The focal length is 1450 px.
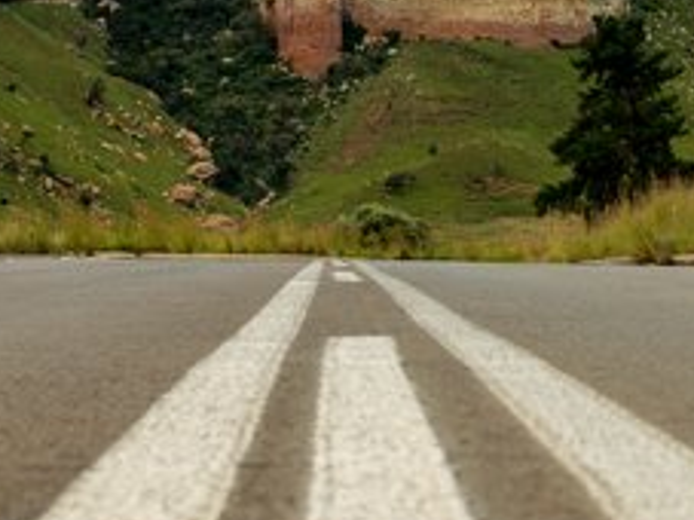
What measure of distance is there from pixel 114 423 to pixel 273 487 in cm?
89

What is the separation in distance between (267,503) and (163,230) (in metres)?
24.3

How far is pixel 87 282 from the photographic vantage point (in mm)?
10161

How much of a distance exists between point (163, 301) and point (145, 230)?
1864 cm

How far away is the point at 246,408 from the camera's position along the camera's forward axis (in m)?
3.39

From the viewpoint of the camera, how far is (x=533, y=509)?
7.43 ft

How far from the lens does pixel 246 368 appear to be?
4.26 metres

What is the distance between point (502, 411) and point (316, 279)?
299 inches

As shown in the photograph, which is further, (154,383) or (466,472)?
(154,383)

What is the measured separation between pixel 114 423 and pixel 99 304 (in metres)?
4.37

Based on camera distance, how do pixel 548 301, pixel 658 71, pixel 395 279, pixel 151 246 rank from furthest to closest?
pixel 658 71 > pixel 151 246 > pixel 395 279 > pixel 548 301

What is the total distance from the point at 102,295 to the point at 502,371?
4735 mm

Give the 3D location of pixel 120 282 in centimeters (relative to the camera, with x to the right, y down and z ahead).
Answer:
(-157, 15, 1021)

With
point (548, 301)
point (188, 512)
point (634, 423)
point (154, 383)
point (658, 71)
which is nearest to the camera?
point (188, 512)

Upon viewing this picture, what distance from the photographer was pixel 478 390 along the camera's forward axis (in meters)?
3.77

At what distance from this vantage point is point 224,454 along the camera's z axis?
9.02ft

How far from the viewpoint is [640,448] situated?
9.13 ft

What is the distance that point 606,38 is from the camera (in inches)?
2035

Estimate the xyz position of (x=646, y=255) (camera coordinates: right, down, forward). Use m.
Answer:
(3.67, -0.06, 17.71)

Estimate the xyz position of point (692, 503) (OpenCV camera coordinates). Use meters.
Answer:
(0.54, 0.38, 2.26)

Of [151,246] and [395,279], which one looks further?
[151,246]

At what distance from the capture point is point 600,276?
436 inches

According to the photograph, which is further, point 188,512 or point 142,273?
point 142,273
